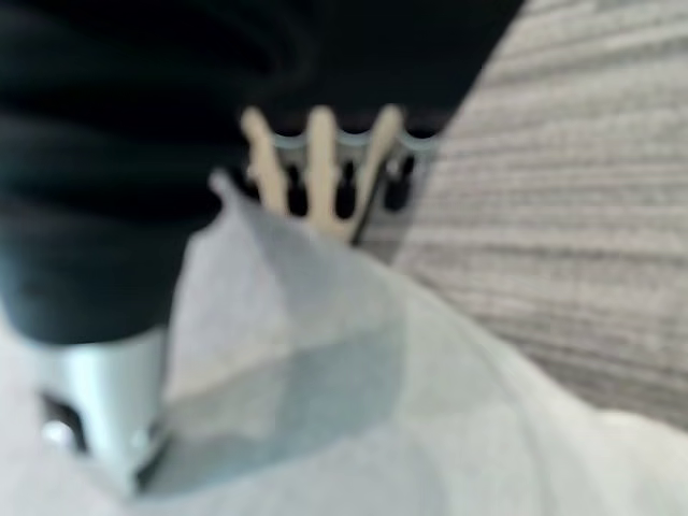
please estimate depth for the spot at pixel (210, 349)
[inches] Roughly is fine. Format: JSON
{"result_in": 5}
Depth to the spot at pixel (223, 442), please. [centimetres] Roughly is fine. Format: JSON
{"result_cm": 11}
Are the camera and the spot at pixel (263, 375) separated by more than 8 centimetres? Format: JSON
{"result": true}
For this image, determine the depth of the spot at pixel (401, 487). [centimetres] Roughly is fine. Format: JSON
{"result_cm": 11}
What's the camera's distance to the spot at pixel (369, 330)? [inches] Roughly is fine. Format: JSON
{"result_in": 5}
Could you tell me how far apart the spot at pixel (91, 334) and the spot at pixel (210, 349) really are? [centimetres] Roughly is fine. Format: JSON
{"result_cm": 6}
